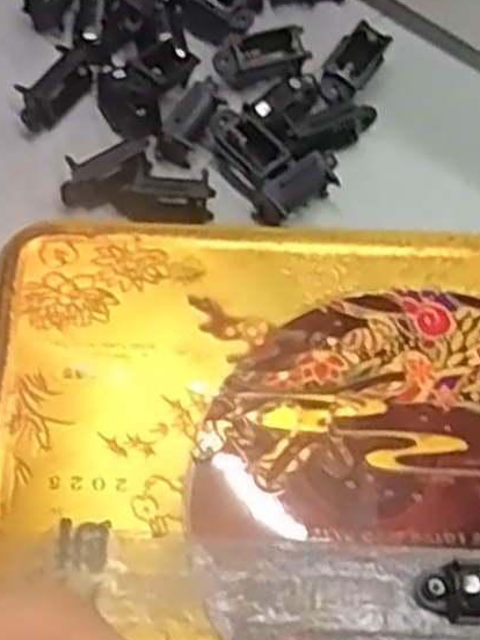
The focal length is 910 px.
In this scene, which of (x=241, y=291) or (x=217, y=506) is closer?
(x=217, y=506)

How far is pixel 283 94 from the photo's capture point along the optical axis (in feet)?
1.132

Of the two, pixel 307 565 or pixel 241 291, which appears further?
pixel 241 291

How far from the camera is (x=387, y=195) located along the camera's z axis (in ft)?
1.160

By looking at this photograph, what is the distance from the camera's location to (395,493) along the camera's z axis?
0.916 ft

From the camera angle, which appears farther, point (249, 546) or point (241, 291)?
point (241, 291)

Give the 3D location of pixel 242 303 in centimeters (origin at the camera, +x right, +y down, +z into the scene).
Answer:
(0.1, -0.5, 30.4)

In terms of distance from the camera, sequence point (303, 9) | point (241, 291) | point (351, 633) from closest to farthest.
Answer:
1. point (351, 633)
2. point (241, 291)
3. point (303, 9)

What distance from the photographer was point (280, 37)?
35.3 cm

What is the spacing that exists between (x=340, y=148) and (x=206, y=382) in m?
0.112

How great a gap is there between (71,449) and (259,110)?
0.473 feet

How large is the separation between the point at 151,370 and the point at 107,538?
0.056 m

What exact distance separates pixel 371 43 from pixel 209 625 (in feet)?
0.733

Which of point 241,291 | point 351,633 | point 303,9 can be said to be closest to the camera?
point 351,633

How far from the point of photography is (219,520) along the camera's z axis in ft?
0.893

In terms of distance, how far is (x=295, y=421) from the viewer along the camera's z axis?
28.7 centimetres

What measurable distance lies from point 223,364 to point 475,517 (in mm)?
90

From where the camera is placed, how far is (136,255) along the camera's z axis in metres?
0.311

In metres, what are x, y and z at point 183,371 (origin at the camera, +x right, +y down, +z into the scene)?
(-0.018, 0.017, 0.292)

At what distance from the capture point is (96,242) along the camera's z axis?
0.313 metres

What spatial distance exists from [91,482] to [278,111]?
0.512ft

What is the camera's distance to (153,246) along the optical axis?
31.3 centimetres

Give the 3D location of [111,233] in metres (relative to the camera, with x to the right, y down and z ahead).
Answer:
(-0.044, -0.030, 0.315)
